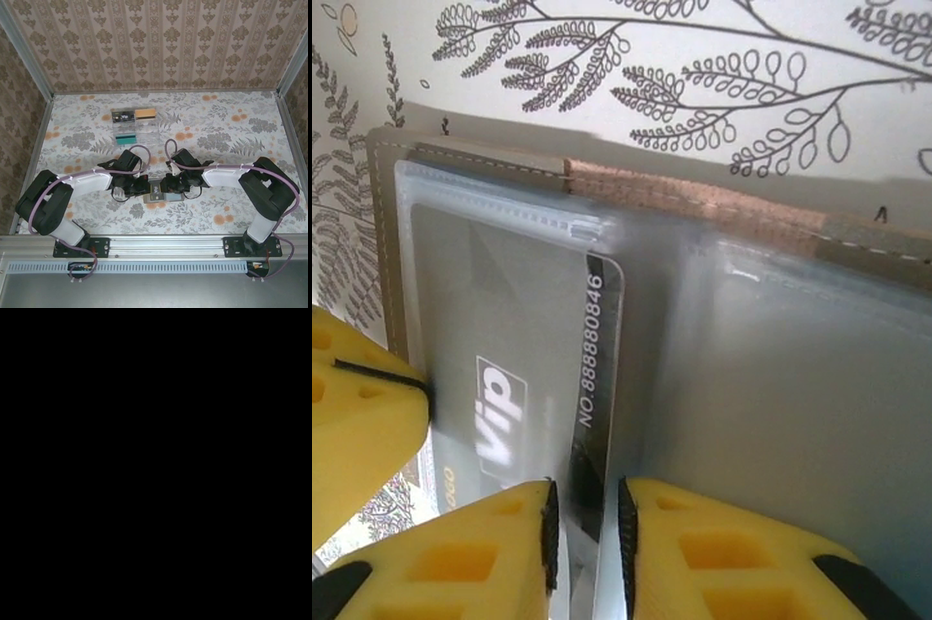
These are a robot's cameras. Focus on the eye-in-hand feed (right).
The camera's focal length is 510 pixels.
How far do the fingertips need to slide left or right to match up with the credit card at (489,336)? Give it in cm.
Something like 1.9 cm left.
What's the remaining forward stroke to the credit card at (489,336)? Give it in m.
0.019 m more.
